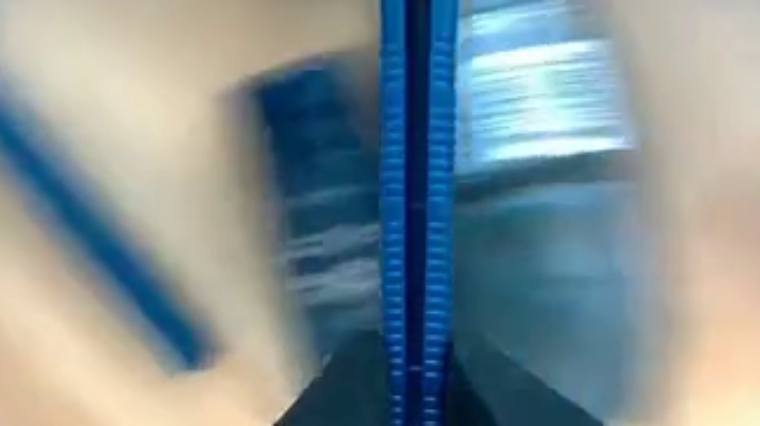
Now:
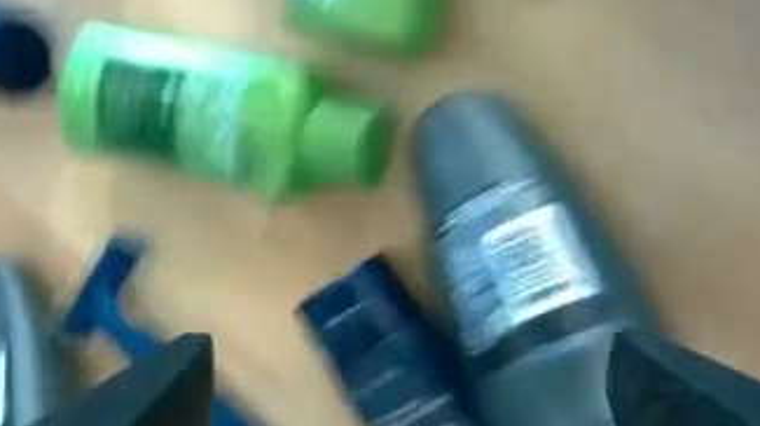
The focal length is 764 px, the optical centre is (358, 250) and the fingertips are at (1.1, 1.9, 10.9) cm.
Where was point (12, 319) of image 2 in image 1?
out of view
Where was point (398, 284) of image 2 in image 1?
[354, 90]
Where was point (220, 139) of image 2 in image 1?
out of view
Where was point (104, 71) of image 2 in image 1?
out of view
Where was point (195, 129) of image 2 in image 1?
out of view
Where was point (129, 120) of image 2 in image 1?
out of view
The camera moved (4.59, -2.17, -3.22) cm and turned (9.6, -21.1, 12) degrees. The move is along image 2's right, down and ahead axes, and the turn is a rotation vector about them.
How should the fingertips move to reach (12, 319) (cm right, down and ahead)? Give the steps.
Same point in image 1: out of view, so can't triangulate
Depth ≈ 24.7 cm
Right of the camera = (x - centre x) × depth / focal length = (12 - 358) × 24.7 / 764 = -11.2 cm
Down from the camera = (y - centre y) × depth / focal length = (319 - 250) × 24.7 / 764 = 2.2 cm
Offset = (right, down, depth) - fingertips = (-11.2, 2.2, 24.7) - (1.1, 1.9, 10.9) = (-12.3, 0.3, 13.8) cm
Between the fingers? no
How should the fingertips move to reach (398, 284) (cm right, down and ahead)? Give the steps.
Same point in image 1: (354, 90)
Lens distortion: small
Corrected for the turn = (354, 90) rotated by (-9.6, 21.1, -12) degrees = (621, 189)
Parallax in x = 621 - 398 = 223 px
Pixels from centre = 621 - 358 = 263 px
Depth = (focal length × move right - pixels from centre × move ahead) / parallax = (764 × 4.59 - 263 × (-3.22)) / 223 = (3506.76 - (-846.86)) / 223 = 4353.62 / 223 = 19.5 cm
Right of the camera = (x - centre x) × depth / focal length = (398 - 358) × 19.5 / 764 = 1.0 cm
Down from the camera = (y - centre y) × depth / focal length = (284 - 250) × 19.5 / 764 = 0.9 cm
Offset = (right, down, depth) - fingertips = (1.0, 0.9, 19.5) - (1.1, 1.9, 10.9) = (-0.1, -1.0, 8.6) cm
Between the fingers? no
